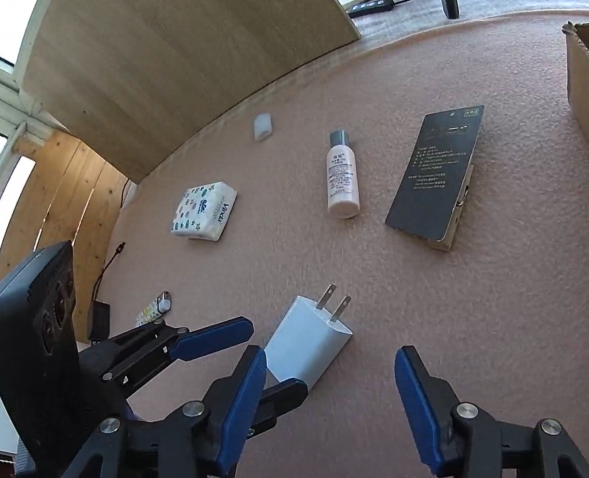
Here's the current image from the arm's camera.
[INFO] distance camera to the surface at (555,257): 10.5 cm
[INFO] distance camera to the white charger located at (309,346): 15.2 cm
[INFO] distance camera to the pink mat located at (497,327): 11.4 cm
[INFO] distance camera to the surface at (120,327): 40.1 cm
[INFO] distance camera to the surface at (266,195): 26.3 cm
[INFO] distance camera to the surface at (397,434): 12.2 cm
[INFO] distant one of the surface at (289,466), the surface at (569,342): The surface at (289,466)
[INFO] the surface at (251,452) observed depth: 17.2 cm
